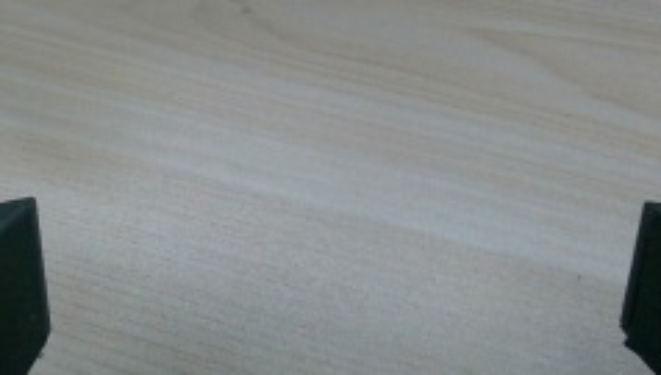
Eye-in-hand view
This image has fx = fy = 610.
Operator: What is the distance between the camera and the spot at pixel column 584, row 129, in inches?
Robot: That's 8.0 inches.
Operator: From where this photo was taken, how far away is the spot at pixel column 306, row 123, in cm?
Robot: The depth is 20.3 centimetres.
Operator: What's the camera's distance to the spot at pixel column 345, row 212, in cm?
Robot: It's about 18.1 centimetres away.
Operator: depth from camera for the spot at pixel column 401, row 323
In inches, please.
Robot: Looks like 6.3 inches.
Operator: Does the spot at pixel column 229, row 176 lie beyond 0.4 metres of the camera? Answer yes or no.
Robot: No
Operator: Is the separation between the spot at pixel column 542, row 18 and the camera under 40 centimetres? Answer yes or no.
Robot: Yes
